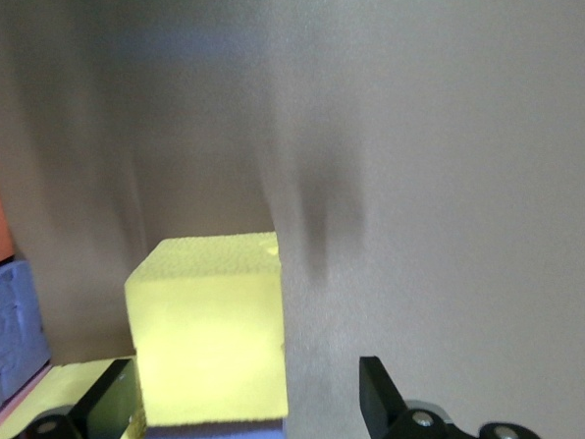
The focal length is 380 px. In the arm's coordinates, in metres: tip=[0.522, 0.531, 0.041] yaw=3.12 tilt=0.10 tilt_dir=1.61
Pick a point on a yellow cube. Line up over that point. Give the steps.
Yellow cube: pixel (207, 325)
Going straight down, the gripper lands at: (248, 361)
Error right in the image ≈ -0.013 m
Error up in the image ≈ 0.029 m
Image right, in the arm's axes = (cos(yaw), sin(yaw)) = (cos(3.12), sin(3.12)) = (-1.000, 0.022)
Image up, in the arm's axes = (-sin(yaw), cos(yaw)) = (-0.022, -1.000)
Move = error right × image right + error up × image up = -0.013 × (-1.000, 0.022) + 0.029 × (-0.022, -1.000) = (0.012, -0.029) m
Goal = tip + move = (0.522, 0.531) + (0.012, -0.029) = (0.534, 0.502) m
Distance to move = √(0.012² + (-0.029)²) = 0.031 m
Already lined up (within 0.02 m)? 0.031 ≥ 0.02, so no
